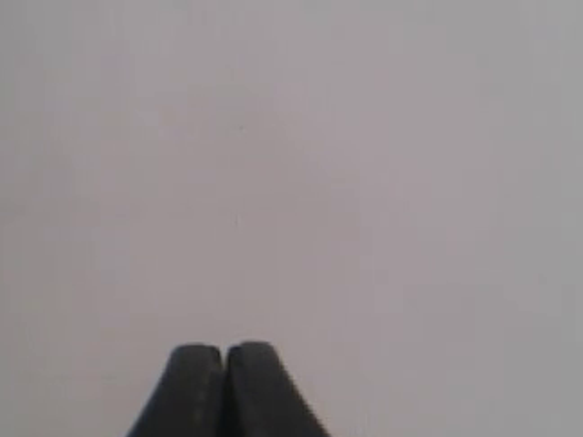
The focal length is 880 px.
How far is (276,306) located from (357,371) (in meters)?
0.074

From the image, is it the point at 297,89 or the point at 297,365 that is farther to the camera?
the point at 297,365

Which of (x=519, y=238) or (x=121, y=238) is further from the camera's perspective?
(x=121, y=238)

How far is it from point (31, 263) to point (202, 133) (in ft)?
0.571

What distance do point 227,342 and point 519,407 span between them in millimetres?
208

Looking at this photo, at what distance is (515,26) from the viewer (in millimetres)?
570

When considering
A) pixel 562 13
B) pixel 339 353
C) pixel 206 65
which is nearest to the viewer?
pixel 562 13

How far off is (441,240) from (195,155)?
0.590ft

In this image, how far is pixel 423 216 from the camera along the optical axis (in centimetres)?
61.5

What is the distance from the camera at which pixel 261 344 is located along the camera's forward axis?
25.90 inches

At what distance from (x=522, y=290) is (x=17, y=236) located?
36.9 centimetres

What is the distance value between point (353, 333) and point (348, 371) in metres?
0.030

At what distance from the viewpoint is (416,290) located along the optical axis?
0.630 m

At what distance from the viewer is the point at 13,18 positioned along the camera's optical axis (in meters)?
0.617

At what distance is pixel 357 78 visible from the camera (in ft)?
1.948

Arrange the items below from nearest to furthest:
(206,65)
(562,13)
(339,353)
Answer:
(562,13)
(206,65)
(339,353)

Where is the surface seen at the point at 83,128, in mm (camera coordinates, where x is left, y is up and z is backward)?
(151, 65, -633)

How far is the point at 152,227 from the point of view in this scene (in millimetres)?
647

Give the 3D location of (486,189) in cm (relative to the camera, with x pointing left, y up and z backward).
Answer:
(-12.8, 2.0, -60.2)

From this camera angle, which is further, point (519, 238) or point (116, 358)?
point (116, 358)

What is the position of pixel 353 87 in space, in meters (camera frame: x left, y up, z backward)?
(-0.042, 0.088, -0.596)

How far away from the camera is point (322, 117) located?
0.605 metres

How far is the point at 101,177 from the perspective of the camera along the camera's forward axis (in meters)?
0.642
